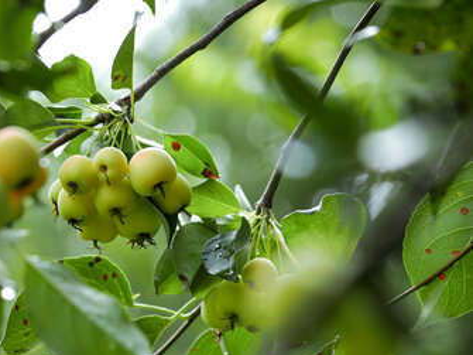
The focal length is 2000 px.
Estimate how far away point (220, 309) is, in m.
0.861
